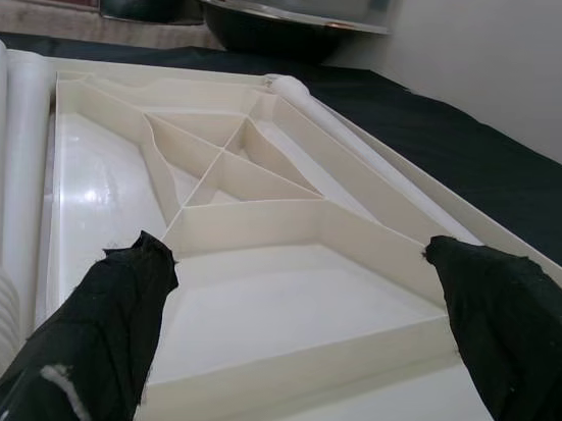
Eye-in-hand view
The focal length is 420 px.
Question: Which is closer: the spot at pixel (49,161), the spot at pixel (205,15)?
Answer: the spot at pixel (49,161)

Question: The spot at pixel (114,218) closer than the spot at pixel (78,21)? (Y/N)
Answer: Y

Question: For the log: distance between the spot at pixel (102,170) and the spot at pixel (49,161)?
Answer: ~3.5 cm

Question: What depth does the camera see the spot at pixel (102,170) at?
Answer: ~30.0 cm

